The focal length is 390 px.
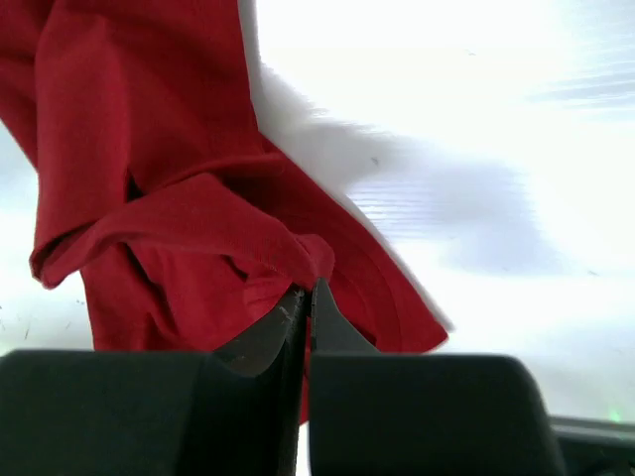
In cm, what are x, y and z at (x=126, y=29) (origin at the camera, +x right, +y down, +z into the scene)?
(-10.7, -11.0, 20.5)

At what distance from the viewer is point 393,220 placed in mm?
239

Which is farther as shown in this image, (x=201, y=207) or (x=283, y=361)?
(x=201, y=207)

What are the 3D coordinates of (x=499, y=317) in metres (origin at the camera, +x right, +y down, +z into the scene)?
(0.112, 0.054, 0.251)

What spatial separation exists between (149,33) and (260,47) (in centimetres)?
5.9

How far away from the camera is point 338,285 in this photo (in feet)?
0.820

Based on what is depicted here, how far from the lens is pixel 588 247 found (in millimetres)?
216

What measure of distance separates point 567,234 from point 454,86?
0.341ft

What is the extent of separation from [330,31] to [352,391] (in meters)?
0.205

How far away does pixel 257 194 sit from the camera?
0.786 feet

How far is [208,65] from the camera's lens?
21.5cm

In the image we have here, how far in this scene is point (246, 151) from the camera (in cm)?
22.4

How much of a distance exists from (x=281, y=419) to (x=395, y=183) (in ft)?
0.602

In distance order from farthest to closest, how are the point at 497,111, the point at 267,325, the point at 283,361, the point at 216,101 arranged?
the point at 216,101, the point at 497,111, the point at 267,325, the point at 283,361

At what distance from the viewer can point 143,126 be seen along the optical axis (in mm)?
205

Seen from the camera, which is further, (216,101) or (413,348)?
(413,348)

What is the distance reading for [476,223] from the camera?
8.92 inches

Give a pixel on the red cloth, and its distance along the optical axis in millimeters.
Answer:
(249,239), 167 millimeters
